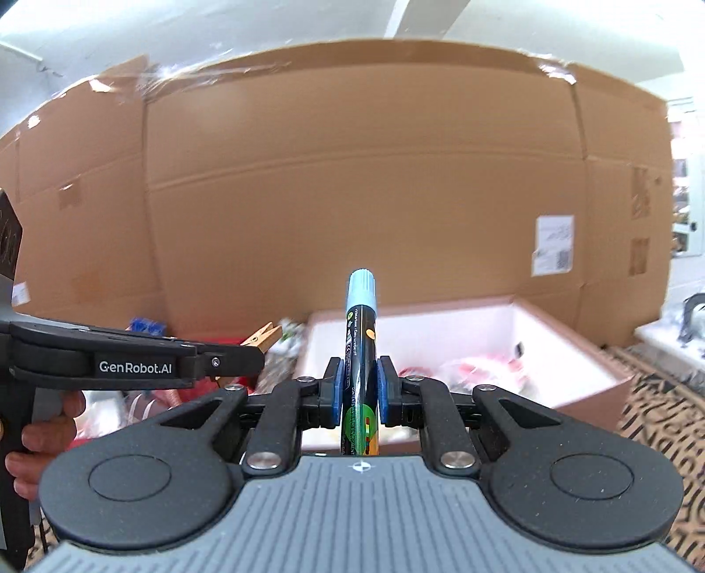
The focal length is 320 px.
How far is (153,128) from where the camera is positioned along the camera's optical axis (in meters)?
0.369

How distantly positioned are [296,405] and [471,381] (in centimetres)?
33.9

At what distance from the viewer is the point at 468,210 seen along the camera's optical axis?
428mm

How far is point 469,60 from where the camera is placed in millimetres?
375

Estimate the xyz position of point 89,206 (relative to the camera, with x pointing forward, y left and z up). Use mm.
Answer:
(384, 437, 127)

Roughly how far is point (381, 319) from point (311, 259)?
0.126 m

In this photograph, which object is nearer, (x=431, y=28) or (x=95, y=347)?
(x=95, y=347)

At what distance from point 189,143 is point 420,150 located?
31.6cm

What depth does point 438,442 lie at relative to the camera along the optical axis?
6.3 centimetres

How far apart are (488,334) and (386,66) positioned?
0.414 metres

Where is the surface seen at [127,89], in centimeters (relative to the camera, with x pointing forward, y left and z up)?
(34.7, 36.6, 30.6)

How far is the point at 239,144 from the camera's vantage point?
0.386 metres

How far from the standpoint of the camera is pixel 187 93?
362 mm

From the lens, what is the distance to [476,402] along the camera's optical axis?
86 mm

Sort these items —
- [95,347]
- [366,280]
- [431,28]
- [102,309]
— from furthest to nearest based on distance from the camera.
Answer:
[431,28] → [102,309] → [366,280] → [95,347]

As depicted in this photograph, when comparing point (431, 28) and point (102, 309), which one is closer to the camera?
point (102, 309)

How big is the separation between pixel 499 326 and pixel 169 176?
53.2 centimetres

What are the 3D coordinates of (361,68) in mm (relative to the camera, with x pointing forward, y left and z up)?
(372, 1, 289)

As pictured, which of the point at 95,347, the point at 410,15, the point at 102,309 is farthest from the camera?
the point at 410,15

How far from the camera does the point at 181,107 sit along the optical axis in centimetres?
36.6

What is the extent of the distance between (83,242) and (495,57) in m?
0.712

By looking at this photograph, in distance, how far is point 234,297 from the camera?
1.443 ft

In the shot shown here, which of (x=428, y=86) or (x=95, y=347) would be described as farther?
(x=428, y=86)
